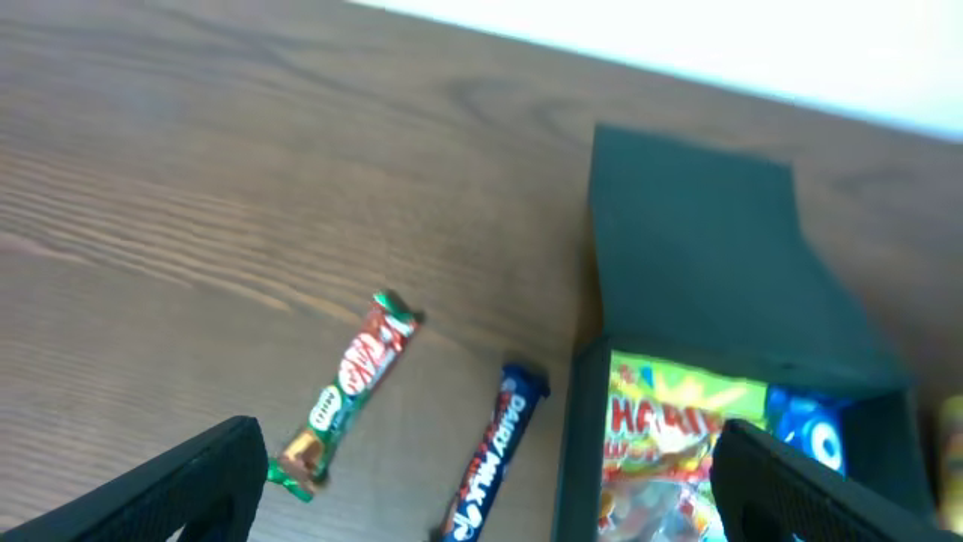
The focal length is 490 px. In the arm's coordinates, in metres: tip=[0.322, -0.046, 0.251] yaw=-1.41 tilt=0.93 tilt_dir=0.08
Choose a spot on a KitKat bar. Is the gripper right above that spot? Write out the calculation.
KitKat bar: pixel (298, 465)
Going straight down, the gripper lands at: (435, 494)
Offset right in the image ≈ -0.086 m
Offset up in the image ≈ 0.013 m
Image right, in the arm's axes = (cos(yaw), sin(yaw)) = (cos(-1.41), sin(-1.41)) = (0.160, -0.987)
Image up, in the arm's axes = (-sin(yaw), cos(yaw)) = (0.987, 0.160)
Move = offset right · image right + offset up · image up = -0.086 · (0.160, -0.987) + 0.013 · (0.987, 0.160) = (-0.001, 0.087) m
New position = tip + move = (0.322, -0.046) + (-0.001, 0.087) = (0.321, 0.041) m
Distance to move = √((-0.001)² + 0.087²) = 0.087 m
Lined up (within 0.02 m)? 0.087 ≥ 0.02, so no
